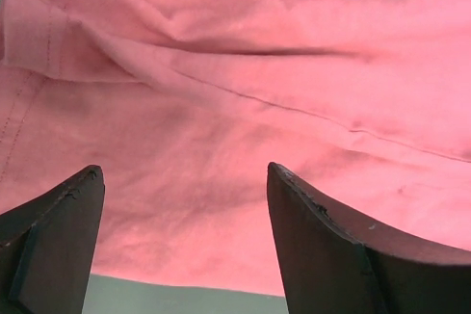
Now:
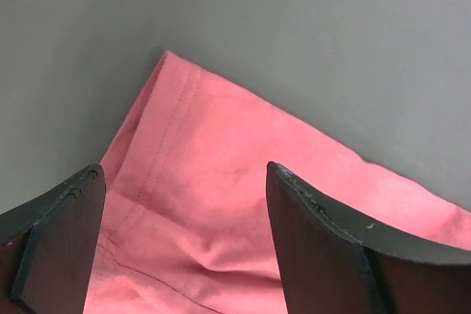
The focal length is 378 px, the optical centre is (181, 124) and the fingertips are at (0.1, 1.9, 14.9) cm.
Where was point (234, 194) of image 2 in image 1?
out of view
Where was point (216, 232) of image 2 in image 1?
[176, 8]
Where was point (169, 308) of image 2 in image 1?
[141, 88]
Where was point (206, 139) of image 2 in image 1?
out of view
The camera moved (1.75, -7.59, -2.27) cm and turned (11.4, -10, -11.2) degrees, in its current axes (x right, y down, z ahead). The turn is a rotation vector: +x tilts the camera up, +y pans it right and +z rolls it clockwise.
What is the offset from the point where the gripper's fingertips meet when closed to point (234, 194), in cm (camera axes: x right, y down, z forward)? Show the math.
Match in image 1: out of view, so can't triangulate
Depth by eye ~ 21.3 cm
Right of the camera = (x - centre x) * depth / focal length = (234 - 181) * 21.3 / 378 = 3.0 cm
Down from the camera = (y - centre y) * depth / focal length = (194 - 124) * 21.3 / 378 = 3.9 cm
From the fingertips = (right, down, depth) - fingertips = (3.0, 3.9, 21.3) - (0.1, 1.9, 14.9) = (2.9, 2.0, 6.4) cm
Would the fingertips close on that exact spot? no
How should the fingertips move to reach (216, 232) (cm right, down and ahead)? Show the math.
Match in image 1: (176, 8)
Lens distortion: small
With the camera's turn undone = (176, 8) rotated by (-11.4, 10, 11.2) degrees = (256, 93)
Shift in y = 93 - 232 = -139 px
Pixels from centre = 93 - 124 = -31 px
Depth = (focal length * move down - pixels from centre * move ahead) / shift = (378 * (-7.59) - (-31) * (-2.27)) / (-139) = (-2869.02 - 70.37) / (-139) = -2939.39 / (-139) = 21.1 cm
Right of the camera = (x - centre x) * depth / focal length = (216 - 181) * 21.1 / 378 = 2.0 cm
Down from the camera = (y - centre y) * depth / focal length = (232 - 124) * 21.1 / 378 = 6.0 cm
From the fingertips = (right, down, depth) - fingertips = (2.0, 6.0, 21.1) - (0.1, 1.9, 14.9) = (1.9, 4.1, 6.2) cm
Would the fingertips close on that exact spot? no
